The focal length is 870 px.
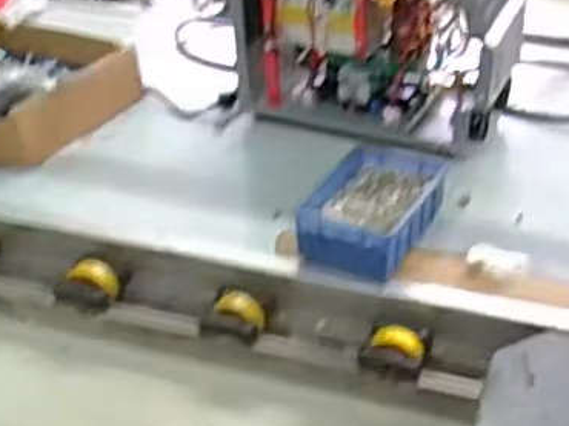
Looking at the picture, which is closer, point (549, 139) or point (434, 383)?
point (434, 383)

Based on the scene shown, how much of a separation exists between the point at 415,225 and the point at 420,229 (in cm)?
1.4

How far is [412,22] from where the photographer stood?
886 millimetres

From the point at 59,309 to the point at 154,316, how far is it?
0.308 feet

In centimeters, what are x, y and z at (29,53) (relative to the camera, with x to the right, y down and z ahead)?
(-32.8, -20.7, 116.3)

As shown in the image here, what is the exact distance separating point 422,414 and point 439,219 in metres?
0.23

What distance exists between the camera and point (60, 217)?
90.7cm

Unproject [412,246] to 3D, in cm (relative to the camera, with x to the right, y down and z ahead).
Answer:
(11.7, 3.1, 78.9)

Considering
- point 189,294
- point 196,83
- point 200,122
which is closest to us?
point 189,294

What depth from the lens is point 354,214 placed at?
80.2 centimetres

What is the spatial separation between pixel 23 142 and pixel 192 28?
41.1cm

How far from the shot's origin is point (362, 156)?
0.88 m

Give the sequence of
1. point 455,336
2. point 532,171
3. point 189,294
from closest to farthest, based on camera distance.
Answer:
point 455,336
point 189,294
point 532,171

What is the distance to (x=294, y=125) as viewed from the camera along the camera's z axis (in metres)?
1.00

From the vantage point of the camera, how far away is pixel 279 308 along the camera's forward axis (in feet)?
2.61

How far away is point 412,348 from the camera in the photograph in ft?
2.36

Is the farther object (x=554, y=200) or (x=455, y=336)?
(x=554, y=200)

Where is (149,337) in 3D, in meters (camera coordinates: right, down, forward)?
(-0.121, 0.113, 0.800)

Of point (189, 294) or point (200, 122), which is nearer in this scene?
point (189, 294)

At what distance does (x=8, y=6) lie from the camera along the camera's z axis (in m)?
1.25

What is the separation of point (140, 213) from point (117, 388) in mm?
201

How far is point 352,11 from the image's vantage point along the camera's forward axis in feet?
3.00

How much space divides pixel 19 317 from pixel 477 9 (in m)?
0.53
